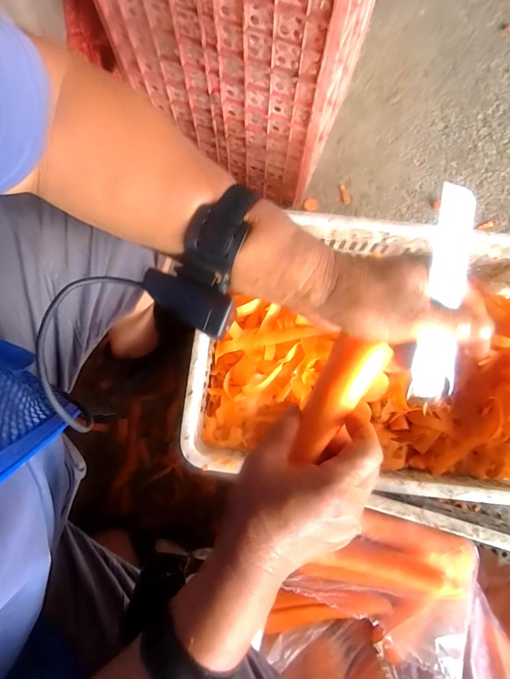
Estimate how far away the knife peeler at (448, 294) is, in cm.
27.9
